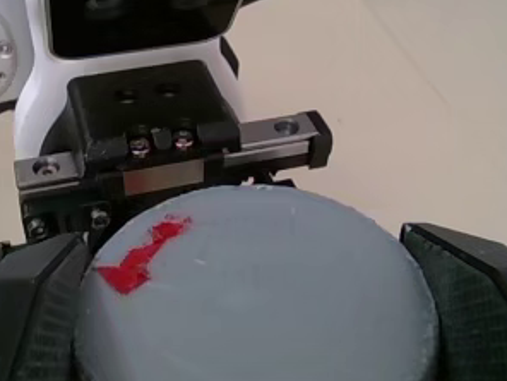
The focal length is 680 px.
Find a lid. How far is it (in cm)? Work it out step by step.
Pixel: (250, 326)
Edge pixels: (77, 343), (435, 343)
Size in the image = 435 − 77 = 358 px
True size ≈ 4.5 cm
Depth = focal length × true size ÷ size in the image = 680 × 4.5 ÷ 358 = 8.5 cm
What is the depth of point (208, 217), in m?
0.101
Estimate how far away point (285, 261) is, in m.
0.093
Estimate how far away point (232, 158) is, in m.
0.153
